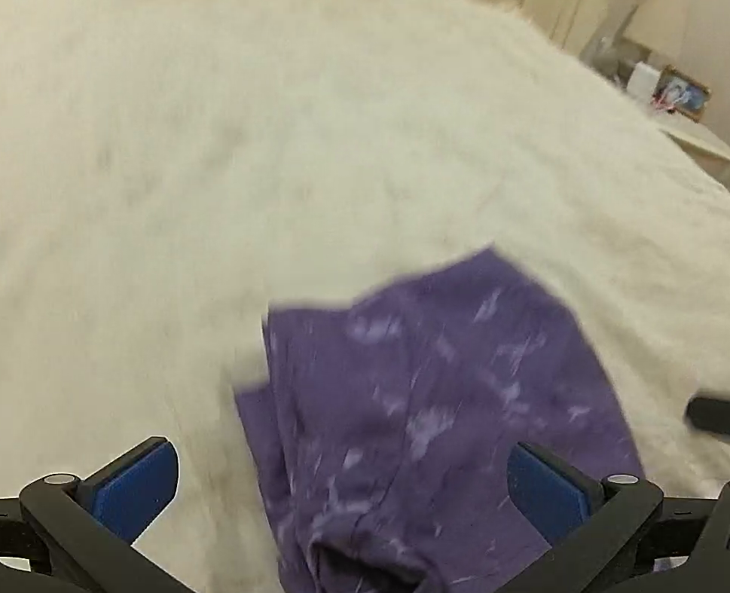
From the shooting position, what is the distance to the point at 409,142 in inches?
26.92

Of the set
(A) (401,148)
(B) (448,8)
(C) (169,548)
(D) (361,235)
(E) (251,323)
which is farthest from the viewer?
(B) (448,8)

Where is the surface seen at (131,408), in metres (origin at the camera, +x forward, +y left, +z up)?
(0.307, 0.137, -0.065)

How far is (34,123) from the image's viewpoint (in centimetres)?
50.1

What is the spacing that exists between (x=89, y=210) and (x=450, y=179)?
394 millimetres

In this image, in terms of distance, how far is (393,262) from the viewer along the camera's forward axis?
488mm

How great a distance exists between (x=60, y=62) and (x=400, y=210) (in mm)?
493

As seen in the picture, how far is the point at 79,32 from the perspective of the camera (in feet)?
2.330

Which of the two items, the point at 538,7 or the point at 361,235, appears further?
the point at 538,7

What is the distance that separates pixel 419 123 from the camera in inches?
29.08

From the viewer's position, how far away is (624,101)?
1.102 meters

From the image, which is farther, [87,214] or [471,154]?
[471,154]

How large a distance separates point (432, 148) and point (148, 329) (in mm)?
454

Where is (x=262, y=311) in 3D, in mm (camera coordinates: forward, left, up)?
(401, 74, -11)

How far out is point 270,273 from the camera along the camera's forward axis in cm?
43.4

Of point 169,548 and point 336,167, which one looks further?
point 336,167

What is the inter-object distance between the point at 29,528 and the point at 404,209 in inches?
19.99

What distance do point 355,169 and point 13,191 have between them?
0.350m

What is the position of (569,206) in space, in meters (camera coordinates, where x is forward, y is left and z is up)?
(0.646, -0.249, 0.110)

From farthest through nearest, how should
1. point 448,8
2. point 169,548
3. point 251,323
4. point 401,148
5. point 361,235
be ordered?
1. point 448,8
2. point 401,148
3. point 361,235
4. point 251,323
5. point 169,548

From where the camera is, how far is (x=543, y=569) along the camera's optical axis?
70mm

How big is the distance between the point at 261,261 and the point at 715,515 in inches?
15.61

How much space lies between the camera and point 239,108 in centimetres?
63.7
